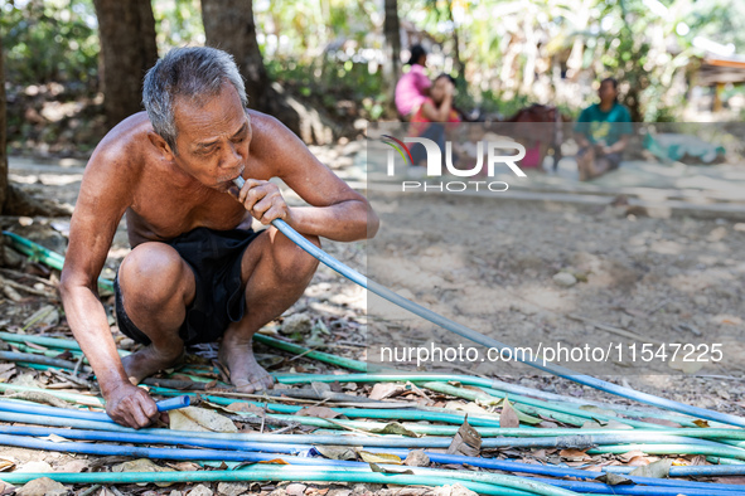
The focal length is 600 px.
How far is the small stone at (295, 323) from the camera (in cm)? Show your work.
Endpoints: (279, 326), (311, 324)
Physical size ≈ 14.1 cm
Apparent size = √((311 - 279)² + (326 - 324)²) = 32 px
Depth = focal length × physical size / apparent size = 600 × 14.1 / 32 = 264.4 cm
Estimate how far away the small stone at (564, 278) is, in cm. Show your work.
Endpoints: (552, 276), (577, 281)
Physical size ≈ 14.1 cm
Apparent size = √((577 - 552)² + (281 - 276)²) = 25 px
Depth = focal length × physical size / apparent size = 600 × 14.1 / 25 = 338.4 cm
